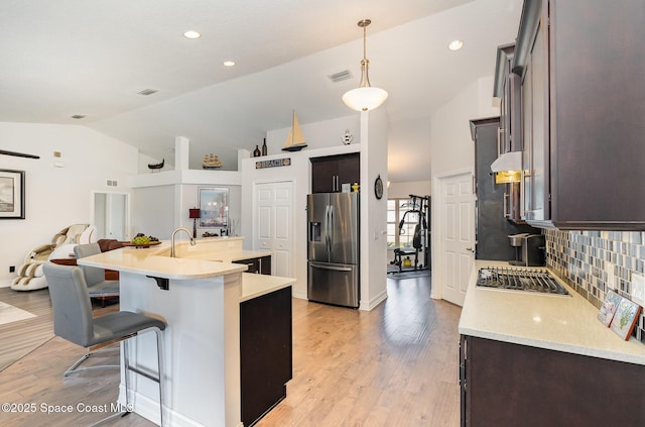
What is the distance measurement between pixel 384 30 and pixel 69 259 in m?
5.29

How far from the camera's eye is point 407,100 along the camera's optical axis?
5023 millimetres

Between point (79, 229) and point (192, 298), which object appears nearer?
point (192, 298)

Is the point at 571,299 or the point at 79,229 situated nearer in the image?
the point at 571,299

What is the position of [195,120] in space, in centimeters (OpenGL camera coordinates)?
(-252, 184, -652)

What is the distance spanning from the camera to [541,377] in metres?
1.21

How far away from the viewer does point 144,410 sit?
2162mm

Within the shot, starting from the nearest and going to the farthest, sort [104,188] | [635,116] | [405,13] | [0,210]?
1. [635,116]
2. [405,13]
3. [0,210]
4. [104,188]

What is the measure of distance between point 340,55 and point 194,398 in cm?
377

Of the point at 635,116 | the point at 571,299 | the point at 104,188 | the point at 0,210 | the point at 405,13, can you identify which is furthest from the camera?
the point at 104,188

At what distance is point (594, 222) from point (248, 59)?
12.9ft

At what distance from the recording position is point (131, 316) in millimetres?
2076

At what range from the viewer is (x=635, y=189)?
3.36 feet

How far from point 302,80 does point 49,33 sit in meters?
2.81

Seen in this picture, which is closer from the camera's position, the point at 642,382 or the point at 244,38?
the point at 642,382

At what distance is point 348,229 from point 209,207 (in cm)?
444

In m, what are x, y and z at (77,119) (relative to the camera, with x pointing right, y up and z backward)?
(-4.92, 1.88, -6.59)

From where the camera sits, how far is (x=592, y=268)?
1.72 m

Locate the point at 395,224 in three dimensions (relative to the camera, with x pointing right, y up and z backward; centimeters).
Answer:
(204, -31, -920)

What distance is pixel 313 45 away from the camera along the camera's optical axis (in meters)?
3.74

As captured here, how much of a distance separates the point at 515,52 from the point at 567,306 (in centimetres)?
136

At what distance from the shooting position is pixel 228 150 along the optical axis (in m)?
8.03

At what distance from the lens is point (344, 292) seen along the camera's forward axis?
188 inches
